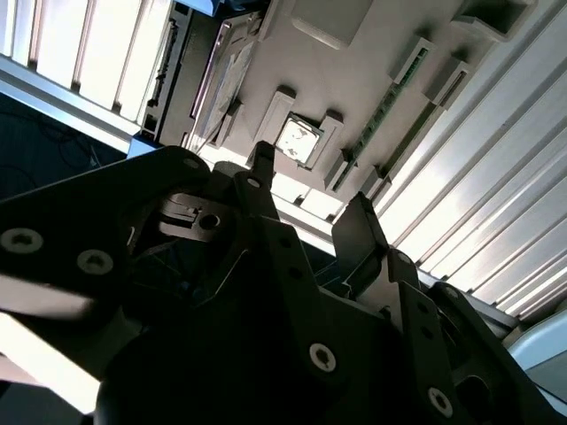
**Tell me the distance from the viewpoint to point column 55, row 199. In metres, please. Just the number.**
0.073

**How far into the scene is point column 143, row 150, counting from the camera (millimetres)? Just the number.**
175

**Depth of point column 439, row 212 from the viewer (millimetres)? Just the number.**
363

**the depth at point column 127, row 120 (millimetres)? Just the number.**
335

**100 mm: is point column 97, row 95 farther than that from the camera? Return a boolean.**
True

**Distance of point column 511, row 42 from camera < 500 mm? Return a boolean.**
True

